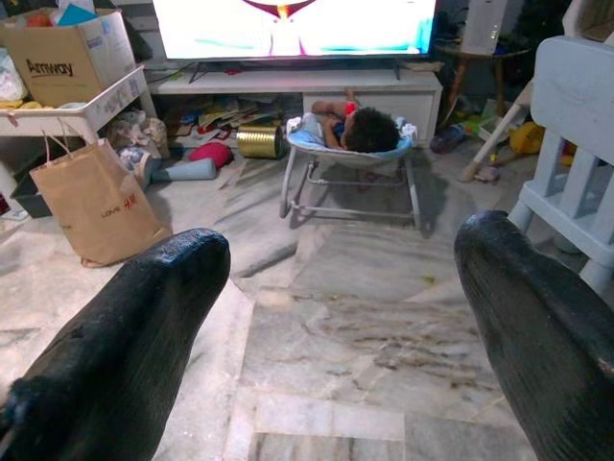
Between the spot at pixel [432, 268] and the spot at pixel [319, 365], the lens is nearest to the spot at pixel [319, 365].
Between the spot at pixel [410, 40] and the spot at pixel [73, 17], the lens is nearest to the spot at pixel [73, 17].
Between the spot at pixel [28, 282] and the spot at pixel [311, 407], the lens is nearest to the spot at pixel [311, 407].
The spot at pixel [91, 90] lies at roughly 1.346 metres from the camera.
